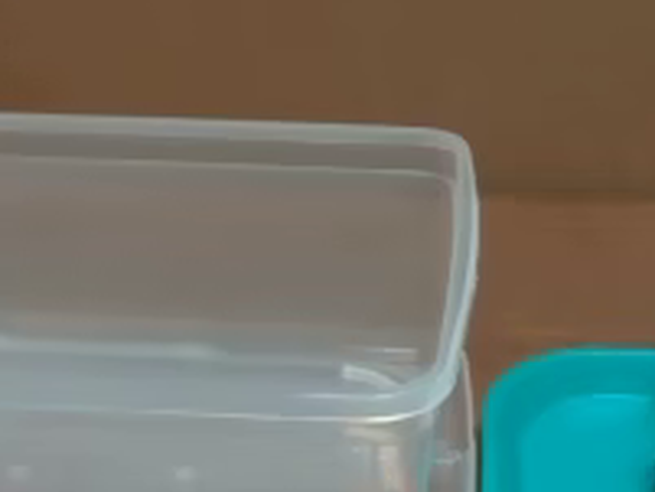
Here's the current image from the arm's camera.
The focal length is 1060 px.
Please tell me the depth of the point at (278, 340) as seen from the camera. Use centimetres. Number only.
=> 45.5
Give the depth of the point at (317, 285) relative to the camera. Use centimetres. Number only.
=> 44.2
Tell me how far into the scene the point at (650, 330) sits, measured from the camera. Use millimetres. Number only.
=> 470
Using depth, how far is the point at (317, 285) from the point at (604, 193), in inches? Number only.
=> 9.5
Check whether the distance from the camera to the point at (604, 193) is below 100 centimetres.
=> Yep
